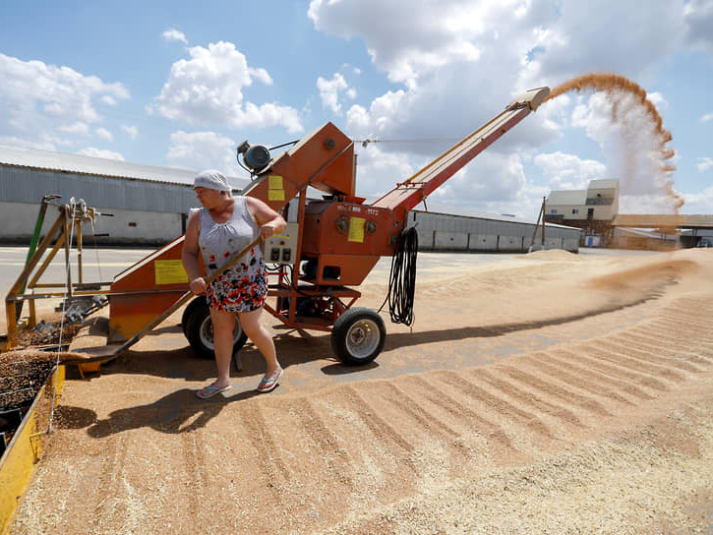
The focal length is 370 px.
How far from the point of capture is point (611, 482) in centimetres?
243

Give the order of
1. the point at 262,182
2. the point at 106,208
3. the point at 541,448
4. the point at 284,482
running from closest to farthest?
the point at 284,482, the point at 541,448, the point at 262,182, the point at 106,208

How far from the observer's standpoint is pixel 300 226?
14.5 ft

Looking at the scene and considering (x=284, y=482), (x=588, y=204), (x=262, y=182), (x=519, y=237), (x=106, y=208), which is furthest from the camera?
(x=588, y=204)

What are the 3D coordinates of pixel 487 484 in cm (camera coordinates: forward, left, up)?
(233, -82, -136)

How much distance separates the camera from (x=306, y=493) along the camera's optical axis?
2.18 m

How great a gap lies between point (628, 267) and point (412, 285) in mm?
9749

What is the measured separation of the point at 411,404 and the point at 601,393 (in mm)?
1949

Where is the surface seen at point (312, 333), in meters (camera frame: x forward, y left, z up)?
(5.60, 0.67, -1.01)

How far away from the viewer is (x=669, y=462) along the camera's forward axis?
105 inches

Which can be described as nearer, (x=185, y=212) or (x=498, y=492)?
(x=498, y=492)

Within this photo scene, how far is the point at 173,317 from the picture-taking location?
5.82 meters

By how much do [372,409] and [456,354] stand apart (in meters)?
1.99

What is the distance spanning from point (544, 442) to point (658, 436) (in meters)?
0.97

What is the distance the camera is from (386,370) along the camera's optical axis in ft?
13.4

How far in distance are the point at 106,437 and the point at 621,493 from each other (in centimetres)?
335

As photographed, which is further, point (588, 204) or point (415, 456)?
point (588, 204)

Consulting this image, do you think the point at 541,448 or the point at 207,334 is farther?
the point at 207,334

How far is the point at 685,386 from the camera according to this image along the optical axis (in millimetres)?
3819

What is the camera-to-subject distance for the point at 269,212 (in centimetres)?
309

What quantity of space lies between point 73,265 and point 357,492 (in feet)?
43.2

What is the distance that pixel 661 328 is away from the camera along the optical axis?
6.01 metres

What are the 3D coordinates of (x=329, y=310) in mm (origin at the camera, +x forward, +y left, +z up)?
(5324, 385, -616)
